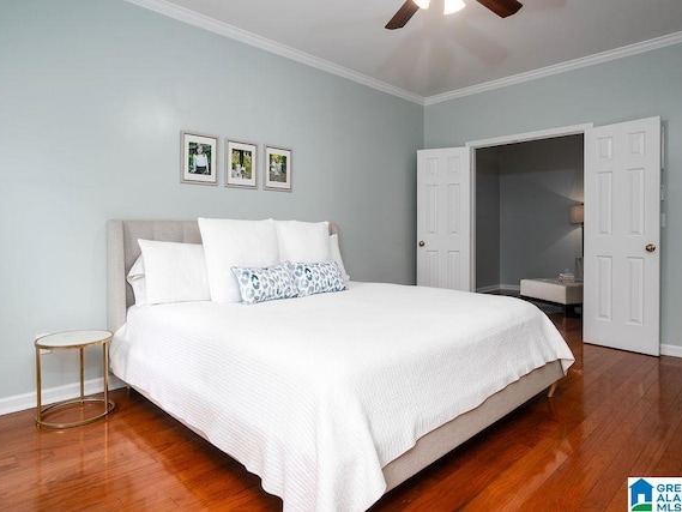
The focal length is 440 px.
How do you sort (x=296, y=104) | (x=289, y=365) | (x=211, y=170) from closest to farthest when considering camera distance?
(x=289, y=365)
(x=211, y=170)
(x=296, y=104)

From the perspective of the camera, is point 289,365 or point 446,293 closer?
point 289,365

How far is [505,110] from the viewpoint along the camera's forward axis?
478 cm

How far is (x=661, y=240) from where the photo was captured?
383 cm

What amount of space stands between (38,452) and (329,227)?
105 inches

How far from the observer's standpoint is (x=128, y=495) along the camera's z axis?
5.71 feet

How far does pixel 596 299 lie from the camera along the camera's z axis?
4147mm

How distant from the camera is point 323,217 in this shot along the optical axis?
14.0 ft

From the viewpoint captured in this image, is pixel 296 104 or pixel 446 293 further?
pixel 296 104

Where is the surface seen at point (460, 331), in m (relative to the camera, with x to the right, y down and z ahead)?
(0.56, 0.35, 2.04)

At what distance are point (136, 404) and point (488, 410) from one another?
6.84ft

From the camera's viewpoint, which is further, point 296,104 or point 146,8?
point 296,104

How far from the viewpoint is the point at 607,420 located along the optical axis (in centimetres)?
246

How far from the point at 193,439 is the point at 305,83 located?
10.4ft

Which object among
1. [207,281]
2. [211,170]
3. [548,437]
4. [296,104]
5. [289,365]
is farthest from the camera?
[296,104]

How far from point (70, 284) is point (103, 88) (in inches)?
51.1

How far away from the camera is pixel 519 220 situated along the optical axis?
24.9ft

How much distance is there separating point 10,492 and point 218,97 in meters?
2.79

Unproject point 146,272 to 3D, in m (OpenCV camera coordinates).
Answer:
(-1.20, 0.10, 2.69)

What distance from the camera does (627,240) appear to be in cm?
393

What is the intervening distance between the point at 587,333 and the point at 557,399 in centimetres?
176

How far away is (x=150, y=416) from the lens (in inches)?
99.5

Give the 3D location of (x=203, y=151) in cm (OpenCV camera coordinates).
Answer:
(-106, -80, 334)
